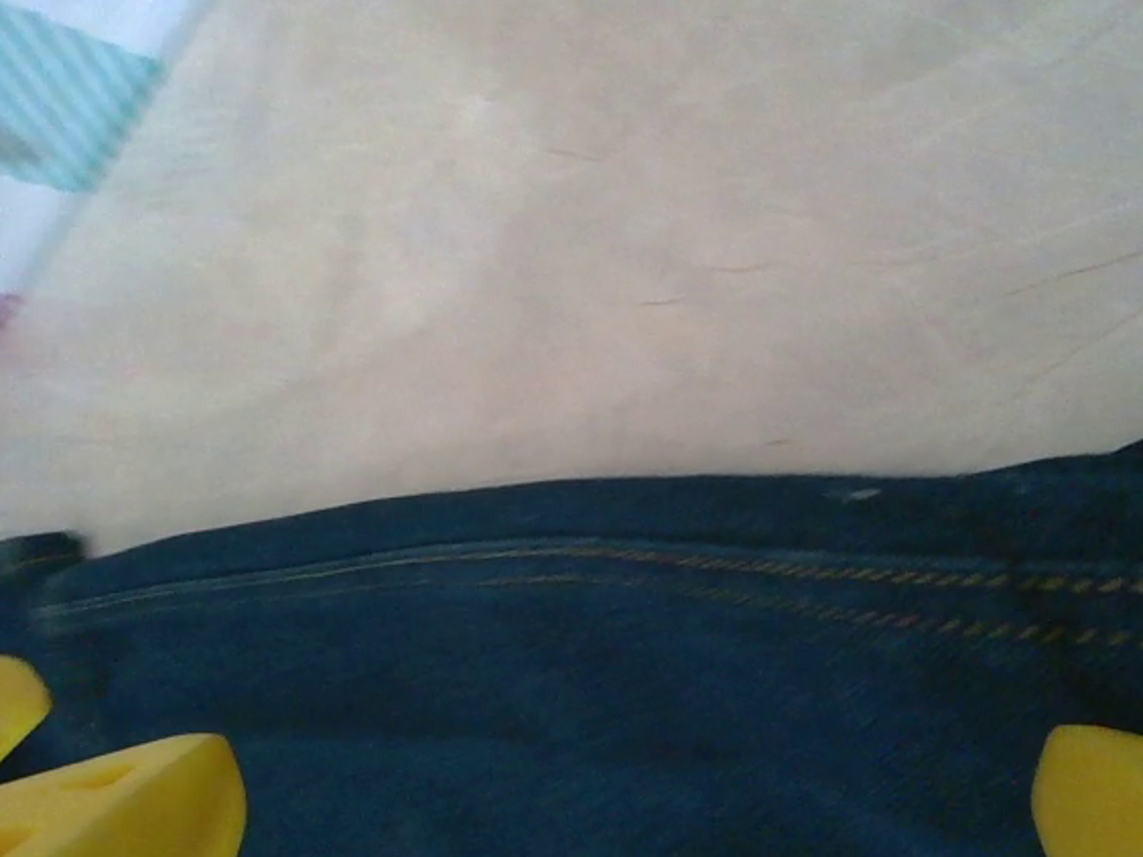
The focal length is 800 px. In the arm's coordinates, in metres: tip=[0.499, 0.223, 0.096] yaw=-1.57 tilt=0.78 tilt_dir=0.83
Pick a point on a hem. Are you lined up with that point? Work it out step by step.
Hem: at (794, 573)
Going straight down, the gripper lands at: (838, 677)
Error right in the image ≈ -0.009 m
Error up in the image ≈ 0.018 m
Image right, in the arm's axes = (cos(yaw), sin(yaw)) = (cos(-1.57), sin(-1.57)) = (0.001, -1.000)
Image up, in the arm's axes = (-sin(yaw), cos(yaw)) = (1.000, 0.001)
Move = error right × image right + error up × image up = -0.009 × (0.001, -1.000) + 0.018 × (1.000, 0.001) = (0.018, 0.009) m
Target = tip + move = (0.499, 0.223) + (0.018, 0.009) = (0.517, 0.232) m
Distance to move = √(0.018² + 0.009²) = 0.02012 m
Lined up (within 0.02 m)? 0.02012 ≥ 0.02, so no
